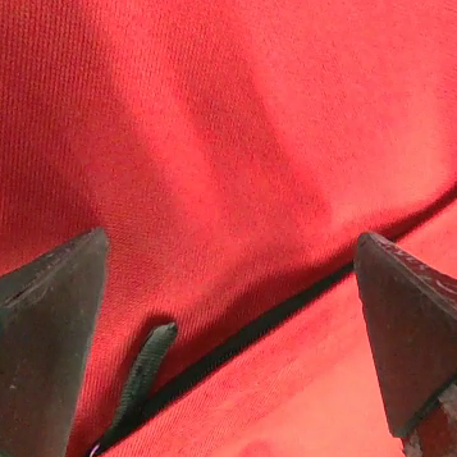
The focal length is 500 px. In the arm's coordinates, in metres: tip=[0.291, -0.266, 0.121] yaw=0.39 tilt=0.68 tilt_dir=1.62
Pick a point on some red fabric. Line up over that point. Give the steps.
Red fabric: at (238, 68)
Going straight down, the gripper lands at: (219, 226)
Error right in the picture: about 0.005 m
Error up in the picture: about 0.050 m
Picture right, in the arm's axes = (cos(yaw), sin(yaw)) = (cos(0.39), sin(0.39)) = (0.925, 0.380)
Picture up, in the arm's axes = (-sin(yaw), cos(yaw)) = (-0.380, 0.925)
Move = error right * picture right + error up * picture up = 0.005 * (0.925, 0.380) + 0.050 * (-0.380, 0.925) = (-0.014, 0.048) m
New position = tip + move = (0.291, -0.266) + (-0.014, 0.048) = (0.277, -0.218) m
Distance to move = sqrt((-0.014)^2 + 0.048^2) = 0.050 m
Already lined up (within 0.02 m)? 0.050 >= 0.02, so no
